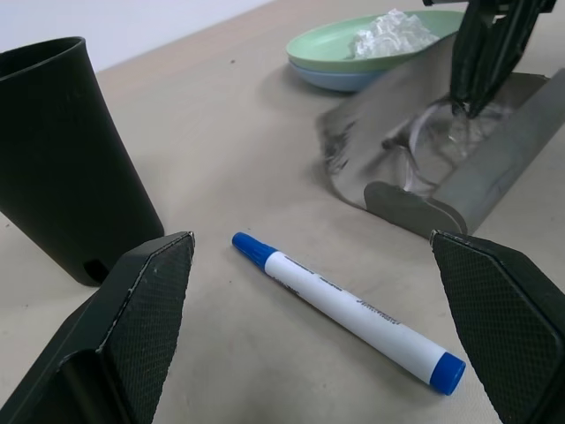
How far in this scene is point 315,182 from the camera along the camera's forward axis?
0.710 feet

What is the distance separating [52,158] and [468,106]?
22.3cm

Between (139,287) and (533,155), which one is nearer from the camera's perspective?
(139,287)

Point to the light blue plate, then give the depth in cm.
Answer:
(340, 79), 29.5 cm

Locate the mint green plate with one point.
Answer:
(331, 49)

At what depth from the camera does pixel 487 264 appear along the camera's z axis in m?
0.07

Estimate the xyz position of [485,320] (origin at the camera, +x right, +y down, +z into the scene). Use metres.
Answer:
(0.044, 0.023, 0.075)

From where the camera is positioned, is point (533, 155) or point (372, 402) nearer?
point (372, 402)

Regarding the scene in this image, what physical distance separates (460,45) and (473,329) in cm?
19.1

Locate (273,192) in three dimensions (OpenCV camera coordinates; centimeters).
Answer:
(-0.6, -1.4, 21.7)

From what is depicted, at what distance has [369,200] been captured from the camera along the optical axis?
0.574 ft

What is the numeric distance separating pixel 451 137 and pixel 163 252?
0.617ft

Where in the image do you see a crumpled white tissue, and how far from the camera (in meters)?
(389, 31), 0.307 meters

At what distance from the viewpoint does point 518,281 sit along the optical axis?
2.61 inches

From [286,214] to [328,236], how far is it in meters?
0.03

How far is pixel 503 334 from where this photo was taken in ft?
0.23

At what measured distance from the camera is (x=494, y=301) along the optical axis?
0.235ft

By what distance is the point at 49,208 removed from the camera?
143 mm

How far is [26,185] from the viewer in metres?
0.14

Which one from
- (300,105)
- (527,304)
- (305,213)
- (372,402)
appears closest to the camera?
(527,304)
